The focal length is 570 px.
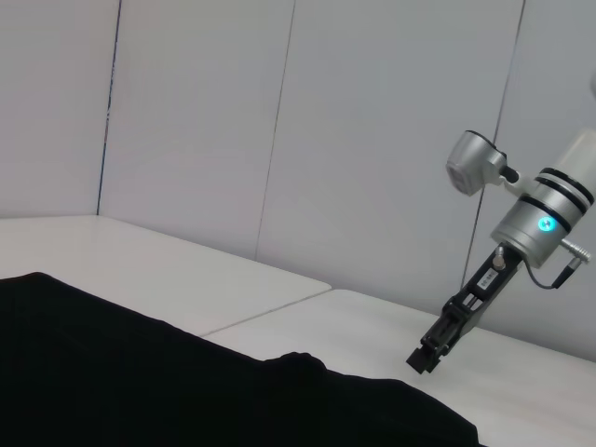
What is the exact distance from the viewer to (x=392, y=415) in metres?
0.499

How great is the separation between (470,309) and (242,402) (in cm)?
22.8

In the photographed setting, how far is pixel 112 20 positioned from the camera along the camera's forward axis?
3.519 ft

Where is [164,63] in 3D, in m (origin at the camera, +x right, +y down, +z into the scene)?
(-0.237, -0.303, 1.062)

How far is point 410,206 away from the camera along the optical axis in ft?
2.878

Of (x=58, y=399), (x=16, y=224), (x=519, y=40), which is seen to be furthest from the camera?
(x=16, y=224)

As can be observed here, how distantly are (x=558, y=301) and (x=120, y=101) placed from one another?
0.844 meters

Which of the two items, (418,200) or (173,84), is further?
(173,84)

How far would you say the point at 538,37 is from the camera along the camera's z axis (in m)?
0.772

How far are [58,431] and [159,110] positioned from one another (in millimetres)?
770

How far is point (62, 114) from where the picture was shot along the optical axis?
1.050 m

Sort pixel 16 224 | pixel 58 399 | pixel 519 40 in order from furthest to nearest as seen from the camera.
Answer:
pixel 16 224, pixel 519 40, pixel 58 399

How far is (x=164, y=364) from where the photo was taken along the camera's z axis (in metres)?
0.536

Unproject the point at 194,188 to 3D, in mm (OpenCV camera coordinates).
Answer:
(-183, -71, 1065)

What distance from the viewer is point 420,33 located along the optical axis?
84.7 centimetres

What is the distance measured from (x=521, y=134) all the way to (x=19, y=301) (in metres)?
0.673

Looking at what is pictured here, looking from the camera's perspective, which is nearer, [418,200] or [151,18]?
[418,200]

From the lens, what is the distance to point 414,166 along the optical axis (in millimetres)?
869

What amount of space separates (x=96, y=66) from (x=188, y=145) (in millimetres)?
229

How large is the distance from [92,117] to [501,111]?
73.6 centimetres

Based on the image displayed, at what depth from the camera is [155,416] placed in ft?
1.451

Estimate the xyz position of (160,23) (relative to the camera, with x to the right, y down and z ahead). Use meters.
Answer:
(-0.242, -0.374, 1.055)

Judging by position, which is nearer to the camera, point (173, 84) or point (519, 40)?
point (519, 40)
